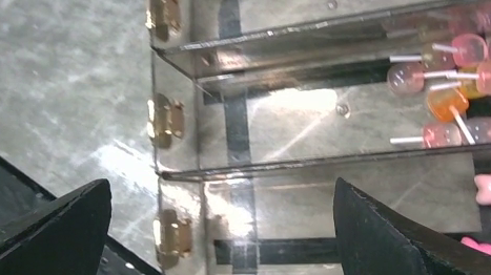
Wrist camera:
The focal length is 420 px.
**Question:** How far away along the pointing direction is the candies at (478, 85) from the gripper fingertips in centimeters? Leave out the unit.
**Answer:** 10.7

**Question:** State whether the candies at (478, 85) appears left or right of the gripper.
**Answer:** right

